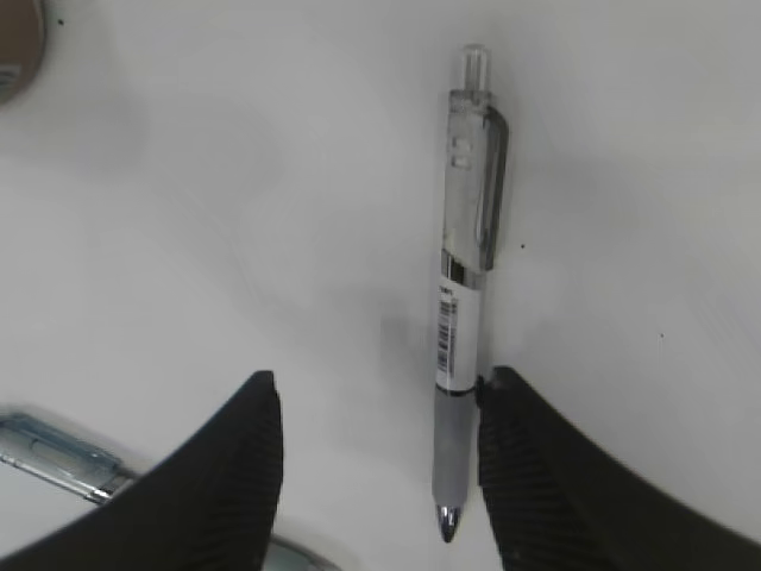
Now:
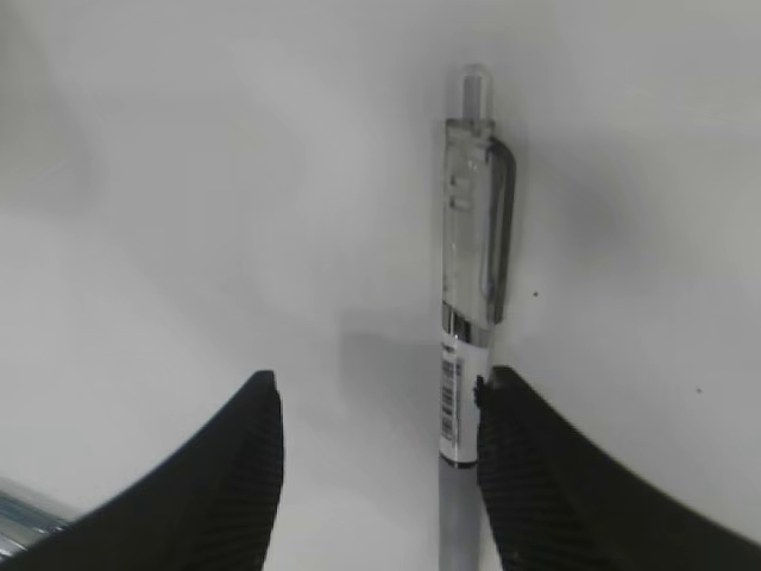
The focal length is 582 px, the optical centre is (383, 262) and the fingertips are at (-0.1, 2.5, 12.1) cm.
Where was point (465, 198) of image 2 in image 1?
[464, 157]
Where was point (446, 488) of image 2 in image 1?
[440, 415]
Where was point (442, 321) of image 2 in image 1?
[441, 266]
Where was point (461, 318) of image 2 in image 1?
[458, 263]
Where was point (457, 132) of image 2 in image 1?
[459, 101]
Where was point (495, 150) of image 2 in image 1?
[491, 117]
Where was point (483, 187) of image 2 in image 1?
[480, 148]
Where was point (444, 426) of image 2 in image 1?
[440, 360]
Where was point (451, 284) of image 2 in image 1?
[449, 233]
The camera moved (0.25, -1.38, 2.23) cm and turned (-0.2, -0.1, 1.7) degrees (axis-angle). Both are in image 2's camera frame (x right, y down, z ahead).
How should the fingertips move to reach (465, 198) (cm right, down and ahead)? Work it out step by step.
In image 1: (464, 157)
Lens distortion: small
Without the rotation = (464, 157) rotated by (0.2, 0.1, -1.7) degrees = (462, 153)
Disparity in y = 153 - 198 = -45 px
Pixels from centre = 153 - 262 = -109 px
Depth = (focal length * move down - pixels from centre * move ahead) / disparity = (582 * (-1.38) - (-109) * 2.23) / (-45) = (-803.16 - (-243.07)) / (-45) = -560.09 / (-45) = 12.4 cm
Right of the camera = (x - centre x) * depth / focal length = (465 - 383) * 12.4 / 582 = 1.7 cm
Down from the camera = (y - centre y) * depth / focal length = (198 - 262) * 12.4 / 582 = -1.4 cm
Offset = (right, down, depth) - fingertips = (1.7, -1.4, 12.4) - (-0.1, 2.5, 12.1) = (1.8, -3.9, 0.3) cm
Between the fingers? no
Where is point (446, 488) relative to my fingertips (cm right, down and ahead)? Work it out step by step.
In image 1: (440, 415)
Lens distortion: small
Without the rotation = (440, 415) rotated by (0.2, 0.1, -1.7) degrees = (445, 411)
Disparity in y = 411 - 488 = -77 px
Pixels from centre = 411 - 262 = 149 px
Depth = (focal length * move down - pixels from centre * move ahead) / disparity = (582 * (-1.38) - 149 * 2.23) / (-77) = (-803.16 - 332.27) / (-77) = -1135.43 / (-77) = 14.7 cm
Right of the camera = (x - centre x) * depth / focal length = (446 - 383) * 14.7 / 582 = 1.6 cm
Down from the camera = (y - centre y) * depth / focal length = (488 - 262) * 14.7 / 582 = 5.7 cm
Offset = (right, down, depth) - fingertips = (1.6, 5.7, 14.7) - (-0.1, 2.5, 12.1) = (1.7, 3.2, 2.6) cm
Between the fingers? no
